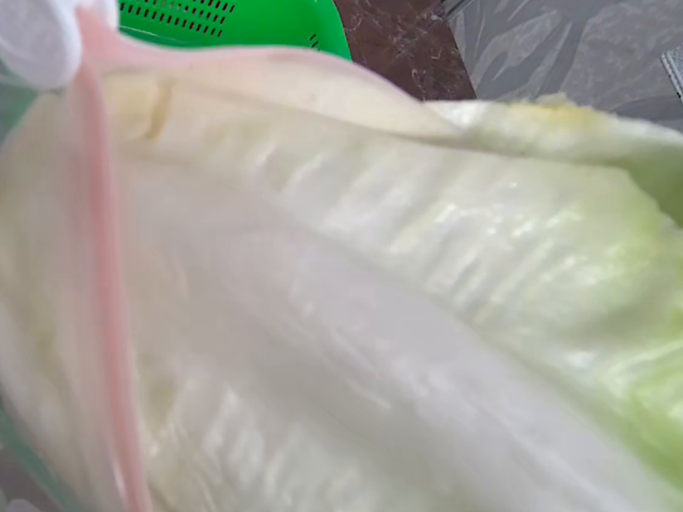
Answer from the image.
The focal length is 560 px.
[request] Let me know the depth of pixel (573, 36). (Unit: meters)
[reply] 0.78
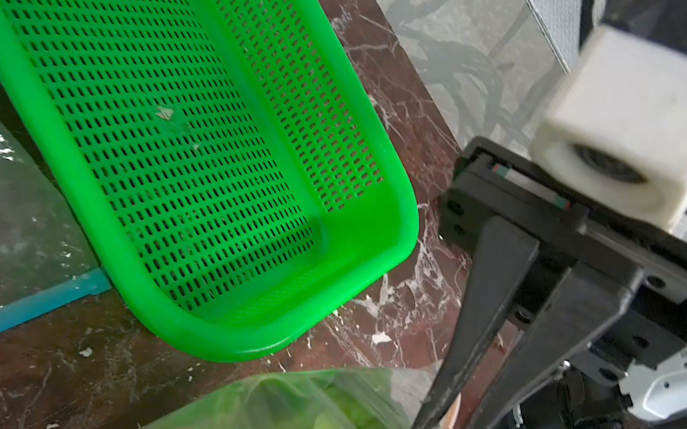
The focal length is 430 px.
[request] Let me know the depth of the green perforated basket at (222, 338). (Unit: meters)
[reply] 0.22
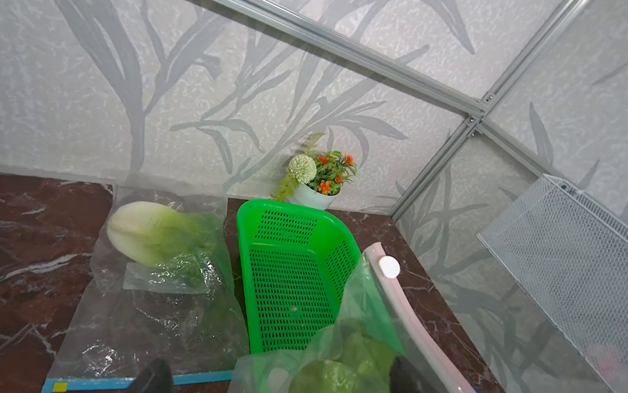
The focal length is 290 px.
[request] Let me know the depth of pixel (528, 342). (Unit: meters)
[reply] 0.72
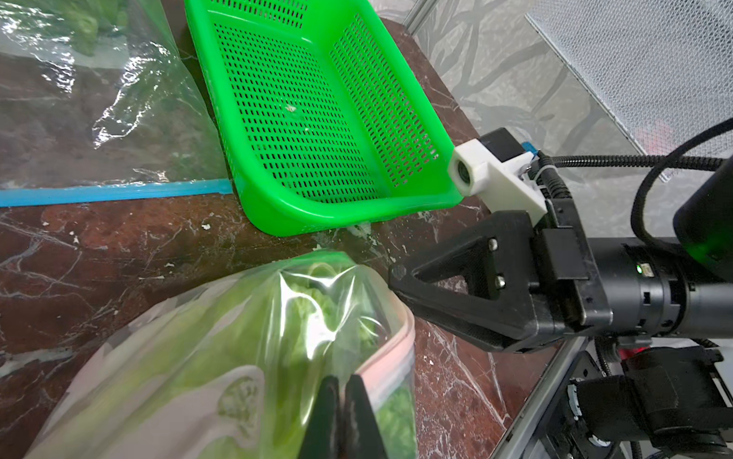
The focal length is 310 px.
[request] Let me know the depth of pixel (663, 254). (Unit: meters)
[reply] 0.19
